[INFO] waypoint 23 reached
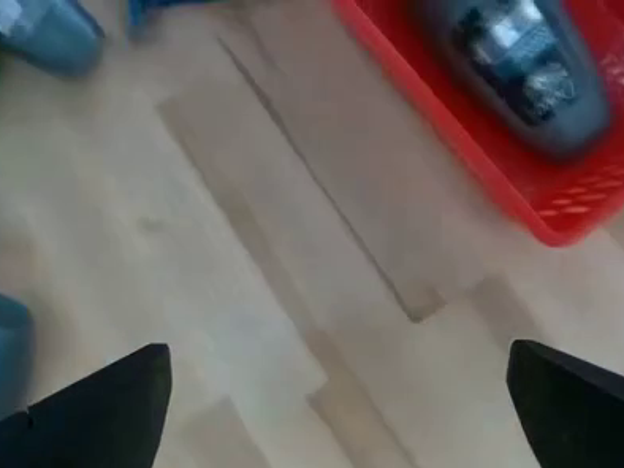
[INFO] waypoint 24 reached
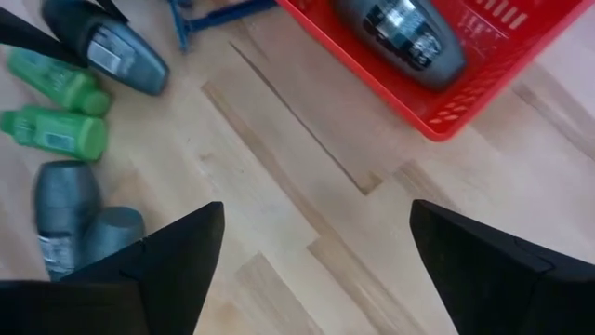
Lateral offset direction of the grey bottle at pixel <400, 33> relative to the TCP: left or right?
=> right
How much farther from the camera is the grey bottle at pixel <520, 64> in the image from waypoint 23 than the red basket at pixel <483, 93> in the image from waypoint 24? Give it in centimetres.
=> 2.8 cm
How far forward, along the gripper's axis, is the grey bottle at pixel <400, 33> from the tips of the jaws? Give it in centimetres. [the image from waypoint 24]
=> approx. 10.5 cm
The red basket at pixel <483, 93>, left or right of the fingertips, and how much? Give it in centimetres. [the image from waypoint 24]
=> right 8.9 cm
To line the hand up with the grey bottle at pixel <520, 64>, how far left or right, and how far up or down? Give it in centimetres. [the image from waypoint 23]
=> right 6.8 cm, then up 6.5 cm
